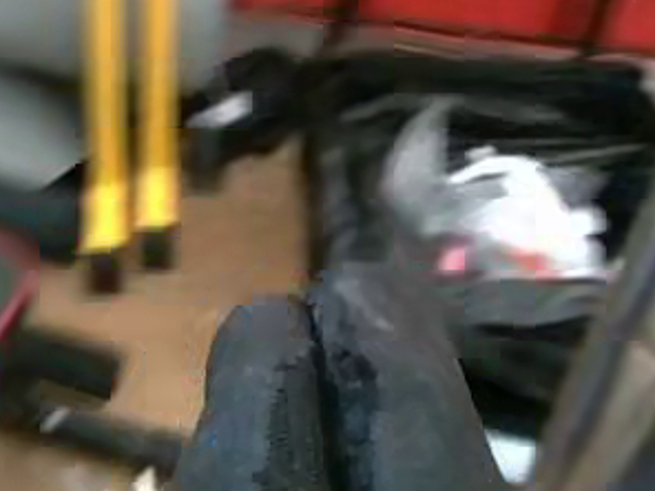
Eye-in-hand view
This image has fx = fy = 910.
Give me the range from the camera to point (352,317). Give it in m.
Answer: 0.085 meters
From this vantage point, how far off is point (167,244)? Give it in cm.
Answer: 118.2 centimeters
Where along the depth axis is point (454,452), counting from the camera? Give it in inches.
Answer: 2.8 inches
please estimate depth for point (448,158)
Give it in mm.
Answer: 1114 millimeters
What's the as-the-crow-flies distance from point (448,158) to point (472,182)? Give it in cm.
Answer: 4.4 centimeters
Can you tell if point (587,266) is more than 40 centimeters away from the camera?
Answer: yes
